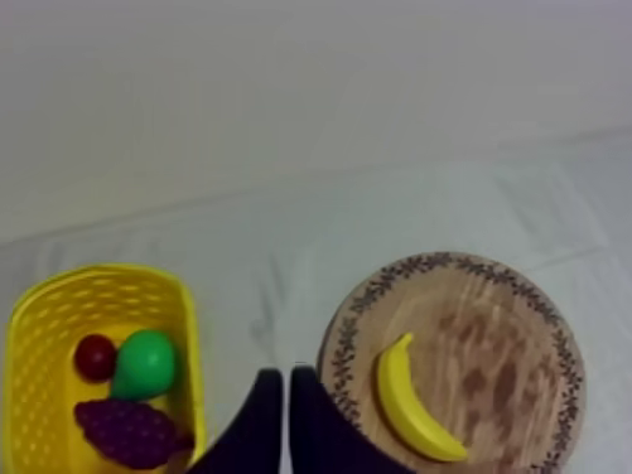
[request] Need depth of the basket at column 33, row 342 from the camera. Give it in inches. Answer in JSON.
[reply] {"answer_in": 16.4}
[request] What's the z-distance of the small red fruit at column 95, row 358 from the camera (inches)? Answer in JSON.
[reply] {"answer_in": 18.5}
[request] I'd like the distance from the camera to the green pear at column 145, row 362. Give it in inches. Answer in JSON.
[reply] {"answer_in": 17.7}
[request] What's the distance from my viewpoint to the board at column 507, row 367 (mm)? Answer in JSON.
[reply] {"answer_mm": 547}
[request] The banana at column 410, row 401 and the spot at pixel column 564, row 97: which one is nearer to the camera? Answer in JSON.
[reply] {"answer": "banana at column 410, row 401"}
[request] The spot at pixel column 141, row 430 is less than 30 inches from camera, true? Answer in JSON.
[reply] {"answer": true}
